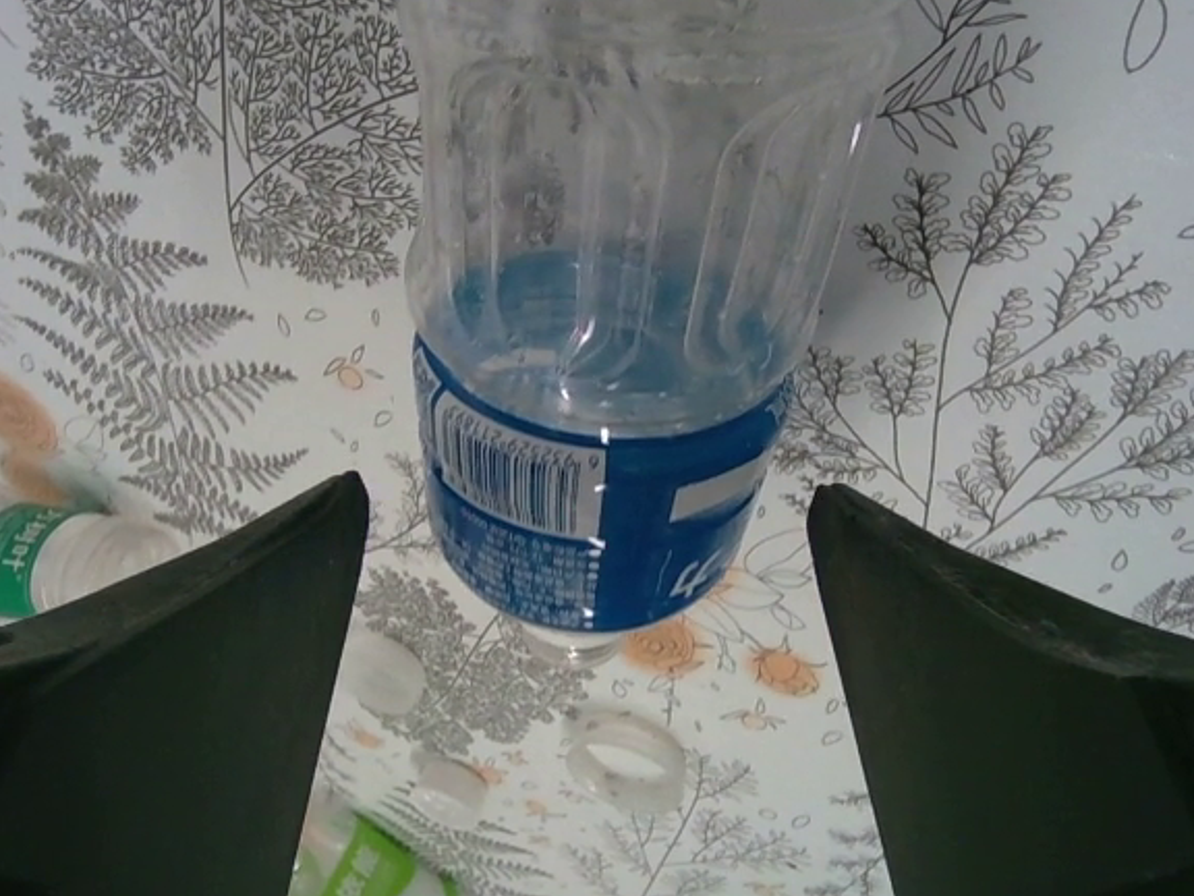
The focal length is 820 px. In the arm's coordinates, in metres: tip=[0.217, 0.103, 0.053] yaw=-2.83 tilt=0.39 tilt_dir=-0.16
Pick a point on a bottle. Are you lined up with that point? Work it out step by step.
Bottle: pixel (656, 77)
Spot straight below the gripper: (587, 501)
Offset right in the picture ≈ -0.004 m
Offset up in the picture ≈ 0.062 m
Picture right, in the arm's axes = (cos(yaw), sin(yaw)) = (cos(-2.83), sin(-2.83)) = (-0.952, -0.307)
Picture up, in the arm's axes = (-sin(yaw), cos(yaw)) = (0.307, -0.952)
Move = offset right * picture right + offset up * picture up = -0.004 * (-0.952, -0.307) + 0.062 * (0.307, -0.952) = (0.023, -0.058) m
Goal = tip + move = (0.217, 0.103) + (0.023, -0.058) = (0.240, 0.045) m
Length of the move = sqrt(0.023^2 + (-0.058)^2) = 0.062 m
Lined up (within 0.02 m)? 0.062 >= 0.02, so no
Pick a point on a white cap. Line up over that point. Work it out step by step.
White cap: pixel (448, 795)
Spot straight below the gripper: (587, 501)
Offset right in the picture ≈ -0.077 m
Offset up in the picture ≈ -0.242 m
Picture right, in the arm's axes = (cos(yaw), sin(yaw)) = (cos(-2.83), sin(-2.83)) = (-0.952, -0.307)
Picture up, in the arm's axes = (-sin(yaw), cos(yaw)) = (0.307, -0.952)
Move = offset right * picture right + offset up * picture up = -0.077 * (-0.952, -0.307) + (-0.242) * (0.307, -0.952) = (-0.001, 0.254) m
Goal = tip + move = (0.217, 0.103) + (-0.001, 0.254) = (0.216, 0.357) m
Length of the move = sqrt((-0.001)^2 + 0.254^2) = 0.254 m
Lined up before moving (within 0.02 m)? 0.254 >= 0.02, so no
